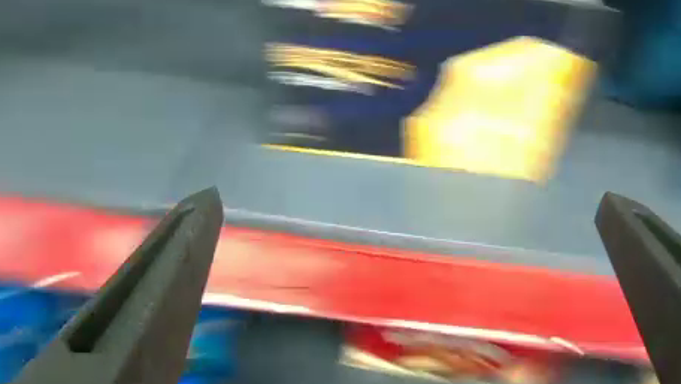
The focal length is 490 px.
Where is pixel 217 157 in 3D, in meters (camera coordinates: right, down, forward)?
(-0.079, -0.022, 0.325)

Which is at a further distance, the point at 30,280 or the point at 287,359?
the point at 287,359

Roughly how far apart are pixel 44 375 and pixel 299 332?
1.979 feet

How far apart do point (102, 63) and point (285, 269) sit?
0.243 meters

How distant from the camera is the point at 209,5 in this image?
0.486 meters

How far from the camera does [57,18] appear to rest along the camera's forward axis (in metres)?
0.436

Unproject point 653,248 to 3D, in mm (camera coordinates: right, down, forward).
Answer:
(65, 12, 96)

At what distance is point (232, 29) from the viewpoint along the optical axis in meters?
0.458

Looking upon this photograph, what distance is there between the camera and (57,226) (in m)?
0.265

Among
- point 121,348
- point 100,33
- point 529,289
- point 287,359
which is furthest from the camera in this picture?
point 287,359

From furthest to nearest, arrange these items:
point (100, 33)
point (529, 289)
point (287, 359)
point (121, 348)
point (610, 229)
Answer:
point (287, 359) > point (100, 33) > point (529, 289) > point (610, 229) > point (121, 348)

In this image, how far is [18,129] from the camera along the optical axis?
1.069ft

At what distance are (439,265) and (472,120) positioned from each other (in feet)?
0.360

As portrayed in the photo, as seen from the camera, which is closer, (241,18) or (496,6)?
(496,6)

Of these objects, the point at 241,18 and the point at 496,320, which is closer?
the point at 496,320

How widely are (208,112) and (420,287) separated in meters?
0.202

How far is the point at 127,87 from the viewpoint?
1.224ft

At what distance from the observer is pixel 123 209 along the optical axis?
27.6 cm

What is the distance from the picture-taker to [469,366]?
23.15 inches

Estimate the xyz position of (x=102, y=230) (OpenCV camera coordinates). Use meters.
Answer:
(-0.124, 0.021, 0.265)

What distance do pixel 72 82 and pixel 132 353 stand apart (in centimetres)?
34.9

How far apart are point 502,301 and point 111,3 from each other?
42.5cm

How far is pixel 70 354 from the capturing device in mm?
76
